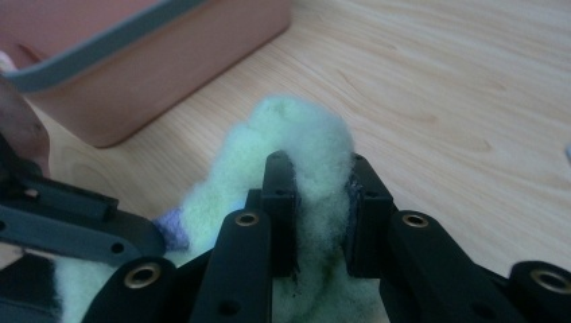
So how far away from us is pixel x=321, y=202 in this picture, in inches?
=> 3.3
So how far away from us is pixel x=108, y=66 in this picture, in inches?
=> 8.3
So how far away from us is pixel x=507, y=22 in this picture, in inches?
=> 11.0
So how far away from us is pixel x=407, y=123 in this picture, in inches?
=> 9.0
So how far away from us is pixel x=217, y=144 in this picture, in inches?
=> 9.6
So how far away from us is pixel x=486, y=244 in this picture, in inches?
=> 6.8
